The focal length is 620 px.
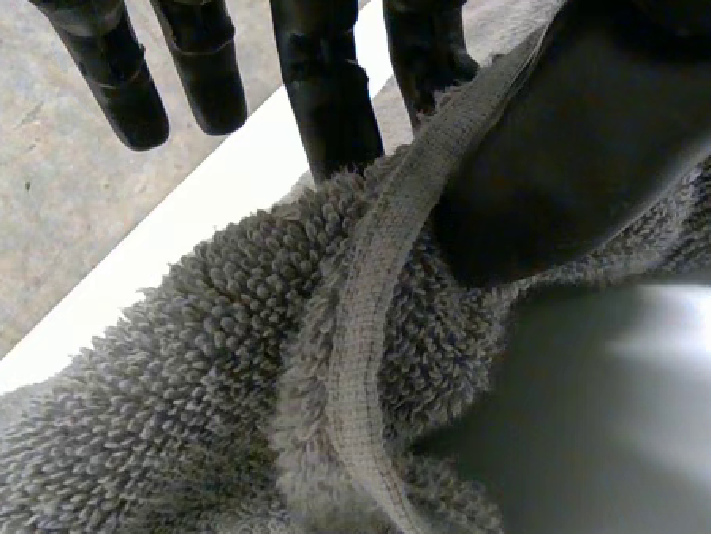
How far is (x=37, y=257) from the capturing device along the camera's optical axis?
2.162 ft

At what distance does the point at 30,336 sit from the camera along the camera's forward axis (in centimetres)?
64.8

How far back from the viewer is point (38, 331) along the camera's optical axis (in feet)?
2.109

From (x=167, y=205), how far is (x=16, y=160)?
143 millimetres

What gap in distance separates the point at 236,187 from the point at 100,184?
185 mm

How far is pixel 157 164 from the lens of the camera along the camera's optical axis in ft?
2.296

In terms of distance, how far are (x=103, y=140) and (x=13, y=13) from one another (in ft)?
0.436

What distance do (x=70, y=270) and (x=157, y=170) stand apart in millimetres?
139

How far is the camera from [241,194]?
1.830 ft

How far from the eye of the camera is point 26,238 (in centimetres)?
65.2

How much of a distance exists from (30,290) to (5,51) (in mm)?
231

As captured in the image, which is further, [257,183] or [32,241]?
[32,241]

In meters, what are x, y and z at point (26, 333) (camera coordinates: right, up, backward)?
(-0.338, -0.070, -0.661)

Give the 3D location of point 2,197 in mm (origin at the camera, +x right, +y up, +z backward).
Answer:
(-344, 67, -638)

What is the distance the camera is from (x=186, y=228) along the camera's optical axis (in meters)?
0.588

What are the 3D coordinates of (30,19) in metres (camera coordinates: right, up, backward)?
(-0.308, 0.235, -0.629)

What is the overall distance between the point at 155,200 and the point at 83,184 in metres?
0.073

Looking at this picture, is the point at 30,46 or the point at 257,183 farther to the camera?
the point at 30,46

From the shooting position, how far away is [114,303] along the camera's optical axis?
56.4 cm

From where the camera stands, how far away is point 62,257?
66.9 centimetres
